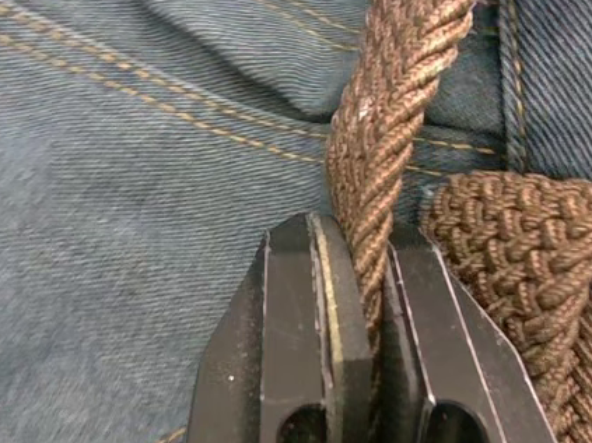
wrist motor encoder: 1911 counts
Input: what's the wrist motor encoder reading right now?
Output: 1911 counts
Input: Let me know the depth of the spot at pixel (x=3, y=340). [centimetres]
Output: The spot at pixel (x=3, y=340) lies at roughly 9.5 centimetres from the camera.
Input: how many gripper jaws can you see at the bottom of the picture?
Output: two
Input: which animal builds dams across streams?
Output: the beaver
Input: From this vantage point, how far off is the spot at pixel (x=207, y=57), in centimetres?
Output: The distance between the lens and the spot at pixel (x=207, y=57) is 10.8 centimetres.
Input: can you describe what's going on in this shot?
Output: a dark gripper is reaching in from the bottom, with a brown braided cord-like strip running up from between its jaws. behind it is blue denim with tan stitching, and more of the brown weave shows on the right.
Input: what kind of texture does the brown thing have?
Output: a woven, braided texture
Input: What's the z-distance of the braided belt at (x=412, y=51) from the camera, in centimetres?
Output: The depth at the braided belt at (x=412, y=51) is 7.3 centimetres.
